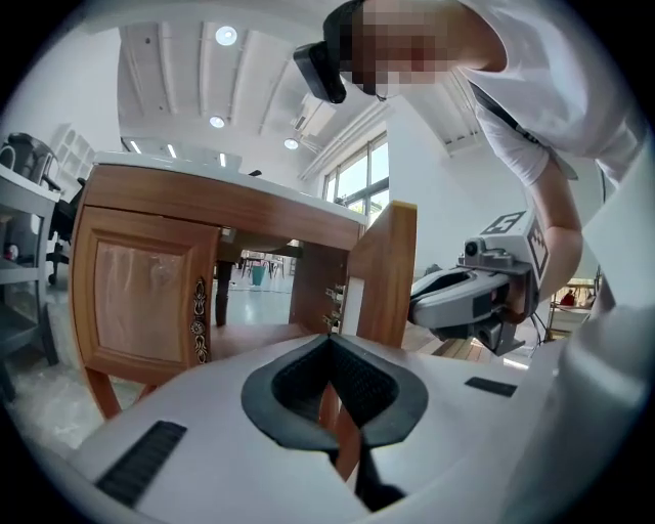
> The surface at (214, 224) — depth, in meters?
0.215 meters from the camera.
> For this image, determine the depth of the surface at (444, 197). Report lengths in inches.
Estimated at 86.2 inches.
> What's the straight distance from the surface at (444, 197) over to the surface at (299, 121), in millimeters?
About 4819 millimeters, straight-line.
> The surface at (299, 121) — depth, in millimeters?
I'd estimate 3926 millimeters.
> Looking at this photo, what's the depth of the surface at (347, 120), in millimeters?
I'd say 4485 millimeters.
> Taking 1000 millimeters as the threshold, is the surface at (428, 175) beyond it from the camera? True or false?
true
